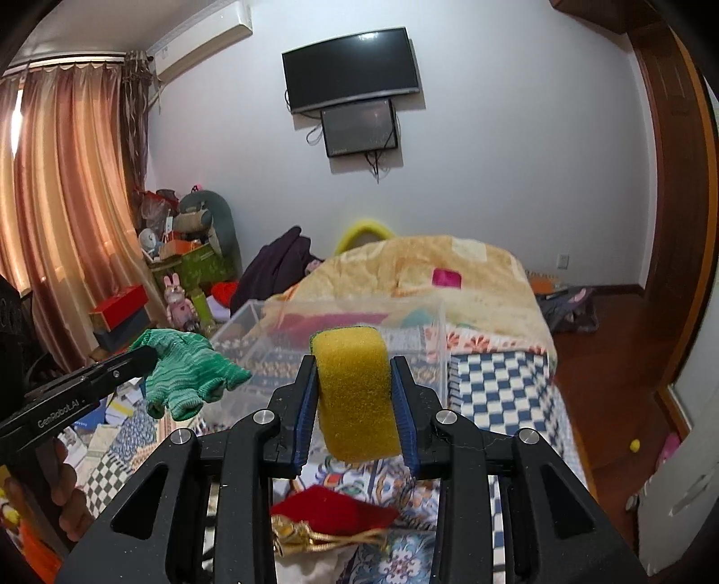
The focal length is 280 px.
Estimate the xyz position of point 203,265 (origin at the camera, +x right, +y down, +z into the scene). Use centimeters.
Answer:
(-92.5, -20.5, 156.2)

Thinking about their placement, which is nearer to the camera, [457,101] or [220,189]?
[457,101]

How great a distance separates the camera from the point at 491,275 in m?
0.731

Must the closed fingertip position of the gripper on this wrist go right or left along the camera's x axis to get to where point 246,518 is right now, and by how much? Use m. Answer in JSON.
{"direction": "left", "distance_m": 0.022}

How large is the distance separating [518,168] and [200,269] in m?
1.980

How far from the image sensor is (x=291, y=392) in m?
0.090

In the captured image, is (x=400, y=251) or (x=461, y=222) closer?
(x=400, y=251)

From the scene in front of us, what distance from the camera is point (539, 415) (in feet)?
0.682

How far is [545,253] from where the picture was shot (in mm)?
1423

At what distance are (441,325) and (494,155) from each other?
57.85 inches

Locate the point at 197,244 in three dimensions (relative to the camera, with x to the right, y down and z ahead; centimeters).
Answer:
(-100.3, -34.9, 158.6)

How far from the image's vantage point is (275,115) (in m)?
1.386

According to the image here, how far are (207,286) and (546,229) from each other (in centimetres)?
210.0

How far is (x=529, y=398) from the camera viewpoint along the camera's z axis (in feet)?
0.752

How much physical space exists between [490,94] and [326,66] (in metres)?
0.918

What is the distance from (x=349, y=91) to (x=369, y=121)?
21.6 centimetres

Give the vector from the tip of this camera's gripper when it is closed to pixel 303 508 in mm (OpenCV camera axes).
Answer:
(-34, 109, 20)

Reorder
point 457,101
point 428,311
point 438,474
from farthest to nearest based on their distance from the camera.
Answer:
1. point 457,101
2. point 428,311
3. point 438,474

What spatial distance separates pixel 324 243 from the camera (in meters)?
1.723

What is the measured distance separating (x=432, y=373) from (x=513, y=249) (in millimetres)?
1523

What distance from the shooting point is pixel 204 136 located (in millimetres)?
1512

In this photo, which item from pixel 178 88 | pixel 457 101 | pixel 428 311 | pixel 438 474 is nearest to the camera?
pixel 438 474

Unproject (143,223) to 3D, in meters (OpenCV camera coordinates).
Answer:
(-1.577, -0.562, 1.621)

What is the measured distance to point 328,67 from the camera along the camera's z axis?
1139mm

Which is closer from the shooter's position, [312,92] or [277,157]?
[312,92]

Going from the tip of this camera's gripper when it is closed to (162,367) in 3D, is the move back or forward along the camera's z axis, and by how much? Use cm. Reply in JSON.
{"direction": "forward", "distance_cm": 3.1}

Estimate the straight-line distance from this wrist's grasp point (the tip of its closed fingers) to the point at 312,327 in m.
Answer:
0.234
